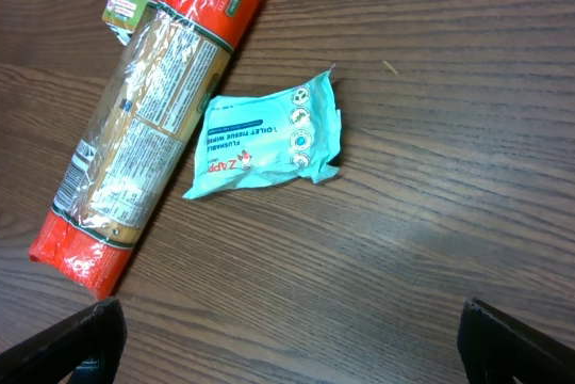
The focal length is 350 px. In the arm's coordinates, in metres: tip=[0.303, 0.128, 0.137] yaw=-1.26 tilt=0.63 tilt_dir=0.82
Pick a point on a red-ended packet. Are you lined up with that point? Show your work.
Red-ended packet: at (187, 35)
Spot straight below the gripper: (364, 266)
Error right in the image ≈ -0.120 m
Error up in the image ≈ 0.167 m
Image right, in the arm's axes = (cos(yaw), sin(yaw)) = (cos(-1.26), sin(-1.26)) = (0.306, -0.952)
Image up, in the arm's axes = (-sin(yaw), cos(yaw)) = (0.952, 0.306)
Move = error right · image right + error up · image up = -0.120 · (0.306, -0.952) + 0.167 · (0.952, 0.306) = (0.122, 0.165) m
Target = tip + move = (0.303, 0.128) + (0.122, 0.165) = (0.425, 0.293) m
Distance to move = √(0.122² + 0.165²) = 0.205 m
Lined up (within 0.02 m)? 0.205 ≥ 0.02, so no
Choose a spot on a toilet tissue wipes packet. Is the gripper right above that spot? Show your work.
Toilet tissue wipes packet: at (269, 134)
Spot straight below the gripper: (364, 266)
Error right in the image ≈ -0.056 m
Error up in the image ≈ 0.087 m
Image right, in the arm's axes = (cos(yaw), sin(yaw)) = (cos(-1.26), sin(-1.26)) = (0.306, -0.952)
Image up, in the arm's axes = (-sin(yaw), cos(yaw)) = (0.952, 0.306)
Move = error right · image right + error up · image up = -0.056 · (0.306, -0.952) + 0.087 · (0.952, 0.306) = (0.066, 0.080) m
Target = tip + move = (0.303, 0.128) + (0.066, 0.080) = (0.369, 0.208) m
Distance to move = √(0.066² + 0.080²) = 0.104 m
Lined up (within 0.02 m)? 0.104 ≥ 0.02, so no
